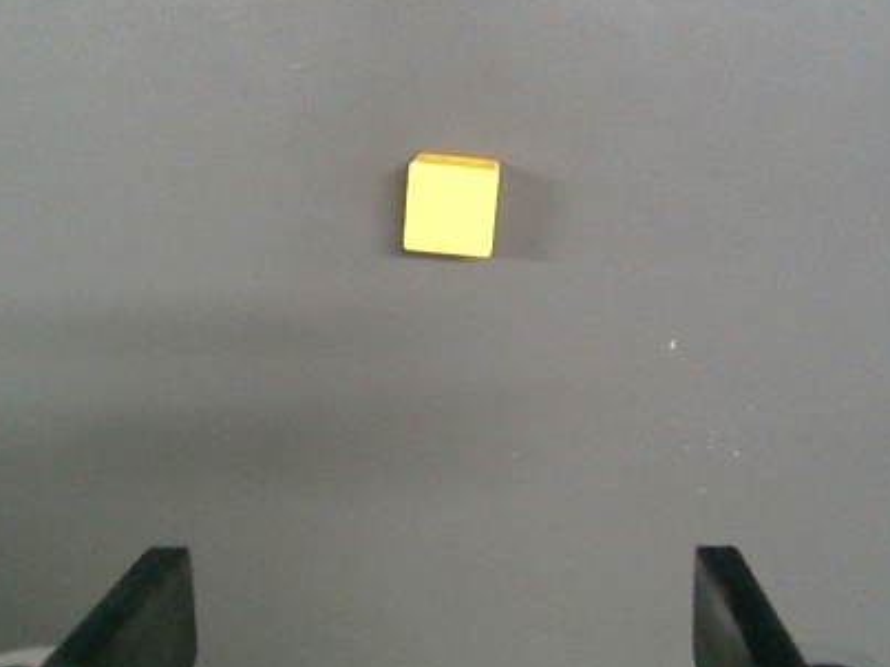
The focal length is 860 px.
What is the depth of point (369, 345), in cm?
54.6
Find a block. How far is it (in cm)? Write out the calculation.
Location: (449, 215)
Opposite edges: (446, 255), (455, 156)
Span in pixels = sqrt((455 - 446)^2 + (255 - 156)^2) = 99 px
True span ≈ 5.5 cm
Depth = focal length * true span / span in pixels = 860 * 5.5 / 99 = 47.8 cm
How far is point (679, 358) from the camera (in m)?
0.546
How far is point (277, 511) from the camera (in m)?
0.573
